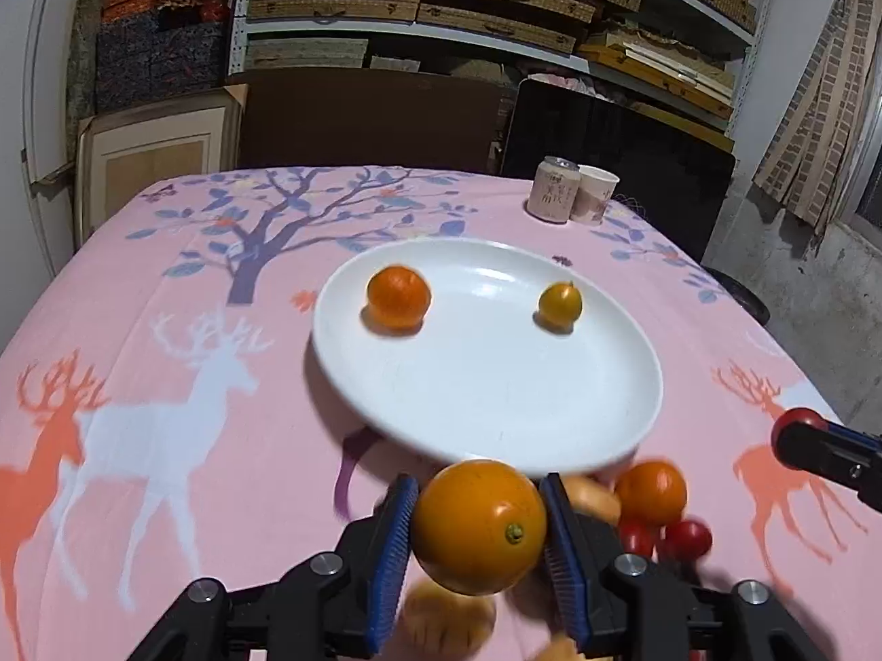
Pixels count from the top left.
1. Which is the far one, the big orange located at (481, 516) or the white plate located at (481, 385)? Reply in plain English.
Of the big orange located at (481, 516) and the white plate located at (481, 385), the one with the larger depth is the white plate.
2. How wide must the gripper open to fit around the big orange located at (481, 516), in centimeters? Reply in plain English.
The true width of the big orange located at (481, 516) is 3 cm.
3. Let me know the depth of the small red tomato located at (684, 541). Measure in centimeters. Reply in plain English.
Looking through the camera, the small red tomato located at (684, 541) is about 21 cm away.
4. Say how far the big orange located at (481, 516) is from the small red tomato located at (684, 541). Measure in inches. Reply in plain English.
The 3D distance between the big orange located at (481, 516) and the small red tomato located at (684, 541) comes to 7 in.
